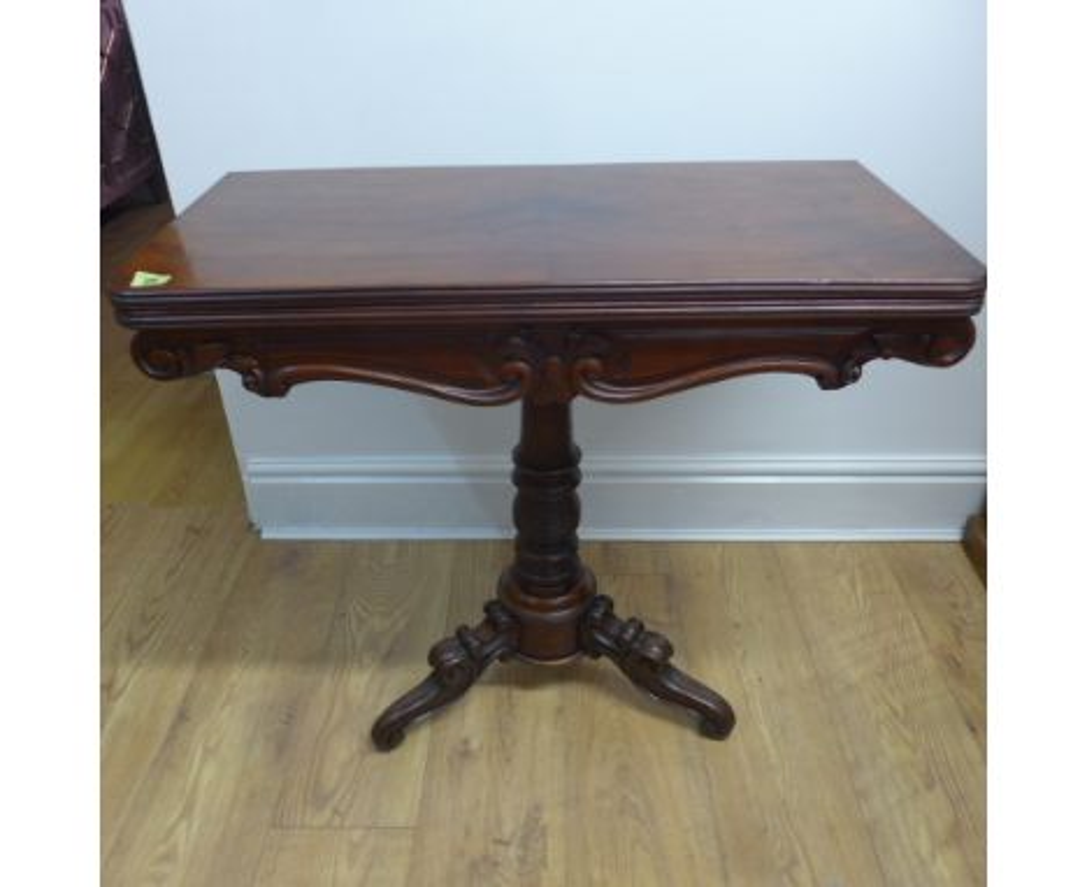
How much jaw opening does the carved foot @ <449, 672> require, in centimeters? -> About 6.8 cm.
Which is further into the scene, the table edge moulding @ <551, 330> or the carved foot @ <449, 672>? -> The more distant is the carved foot.
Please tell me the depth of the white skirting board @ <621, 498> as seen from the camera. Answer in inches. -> That's 80.1 in.
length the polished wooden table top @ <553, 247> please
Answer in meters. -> 0.885 m end to end.
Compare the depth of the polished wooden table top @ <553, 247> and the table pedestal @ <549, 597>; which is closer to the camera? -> The polished wooden table top, it seems.
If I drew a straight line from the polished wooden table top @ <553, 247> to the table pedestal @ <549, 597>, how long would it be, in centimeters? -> Roughly 51.3 cm in a straight line.
